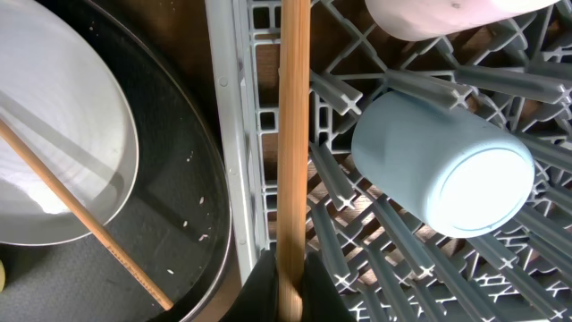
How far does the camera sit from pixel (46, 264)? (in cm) 26.2
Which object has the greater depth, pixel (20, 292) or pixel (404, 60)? pixel (20, 292)
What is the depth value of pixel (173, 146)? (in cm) 22.6
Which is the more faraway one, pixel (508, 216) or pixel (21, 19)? pixel (21, 19)
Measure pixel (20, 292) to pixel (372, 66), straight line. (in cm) 37.1
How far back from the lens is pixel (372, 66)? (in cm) 20.5
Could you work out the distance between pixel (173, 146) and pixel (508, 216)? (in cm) 21.8
